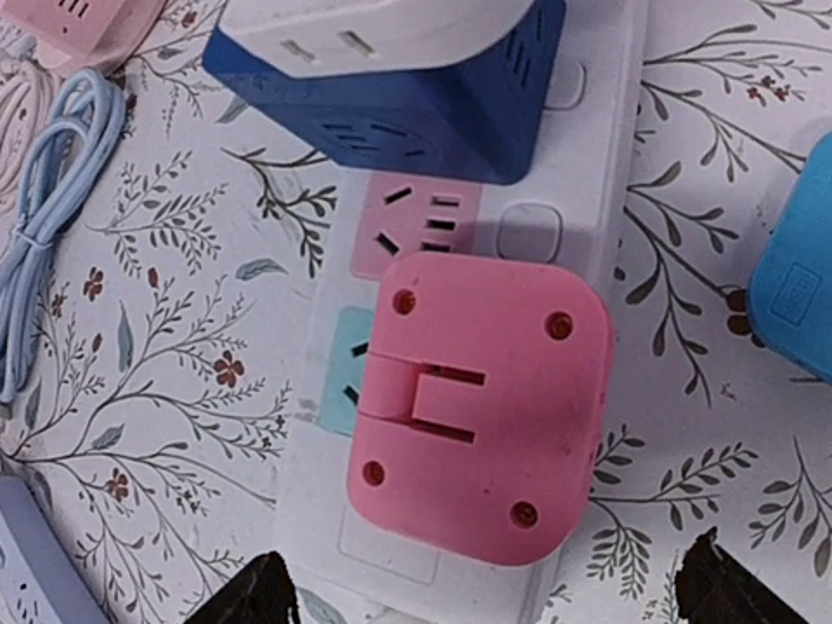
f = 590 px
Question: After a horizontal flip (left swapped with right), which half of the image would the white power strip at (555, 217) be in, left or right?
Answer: Left

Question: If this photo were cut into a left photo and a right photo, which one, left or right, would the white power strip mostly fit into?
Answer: Right

